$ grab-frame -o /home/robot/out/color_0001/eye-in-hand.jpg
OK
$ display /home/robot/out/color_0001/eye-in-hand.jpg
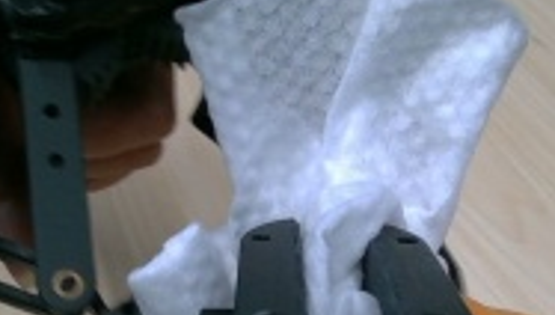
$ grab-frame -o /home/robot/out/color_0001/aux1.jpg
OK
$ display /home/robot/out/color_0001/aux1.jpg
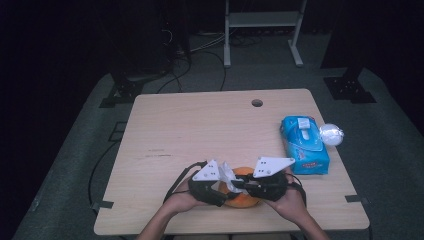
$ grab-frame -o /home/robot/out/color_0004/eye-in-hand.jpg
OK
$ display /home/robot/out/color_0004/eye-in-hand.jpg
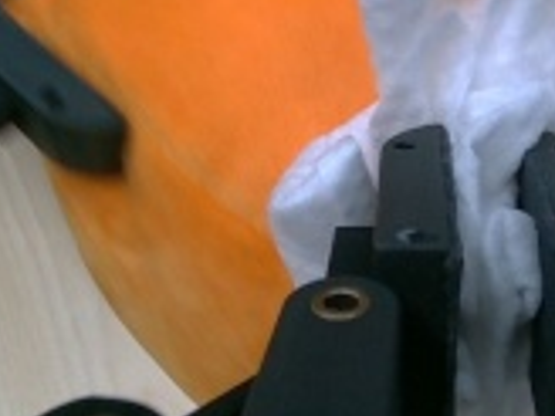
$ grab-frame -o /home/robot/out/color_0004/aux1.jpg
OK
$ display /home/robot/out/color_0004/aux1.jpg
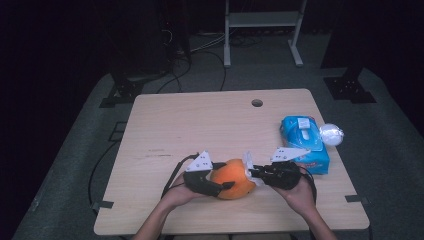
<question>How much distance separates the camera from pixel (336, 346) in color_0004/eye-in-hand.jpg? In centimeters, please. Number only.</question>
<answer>6.3</answer>
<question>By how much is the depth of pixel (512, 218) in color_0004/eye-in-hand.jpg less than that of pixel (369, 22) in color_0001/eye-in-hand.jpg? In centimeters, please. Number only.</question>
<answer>2.2</answer>
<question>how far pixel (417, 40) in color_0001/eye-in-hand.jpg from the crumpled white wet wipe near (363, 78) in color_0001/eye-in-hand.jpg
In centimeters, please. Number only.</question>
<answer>1.1</answer>
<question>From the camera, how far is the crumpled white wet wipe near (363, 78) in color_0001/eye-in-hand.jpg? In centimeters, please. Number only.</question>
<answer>10.9</answer>
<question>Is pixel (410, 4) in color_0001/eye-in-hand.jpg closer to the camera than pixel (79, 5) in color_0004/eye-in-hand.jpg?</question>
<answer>Yep.</answer>
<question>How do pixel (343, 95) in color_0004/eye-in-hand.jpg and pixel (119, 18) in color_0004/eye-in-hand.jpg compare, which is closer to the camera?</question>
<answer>pixel (343, 95) in color_0004/eye-in-hand.jpg</answer>
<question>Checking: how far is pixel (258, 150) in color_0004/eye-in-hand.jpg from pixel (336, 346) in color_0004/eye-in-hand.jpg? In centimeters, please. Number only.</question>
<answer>4.3</answer>
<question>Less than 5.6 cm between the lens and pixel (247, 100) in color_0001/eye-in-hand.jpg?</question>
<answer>Nope.</answer>
